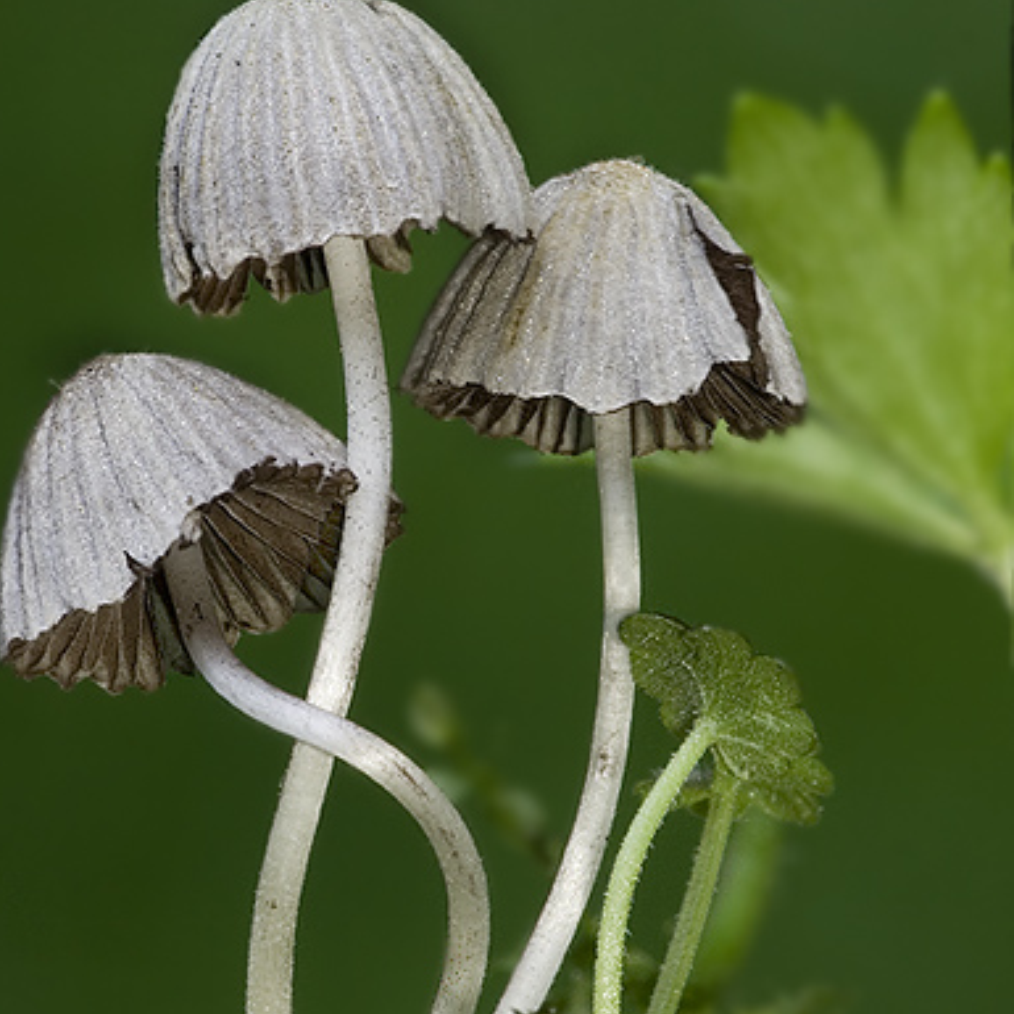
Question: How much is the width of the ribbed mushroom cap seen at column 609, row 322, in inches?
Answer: 0.4 inches

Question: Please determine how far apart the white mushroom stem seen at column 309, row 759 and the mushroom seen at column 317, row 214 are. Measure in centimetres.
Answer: 1.5 centimetres

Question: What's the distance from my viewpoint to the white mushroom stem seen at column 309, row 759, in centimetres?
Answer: 7.1 centimetres

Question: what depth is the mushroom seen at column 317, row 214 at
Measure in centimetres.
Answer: 6.8 centimetres

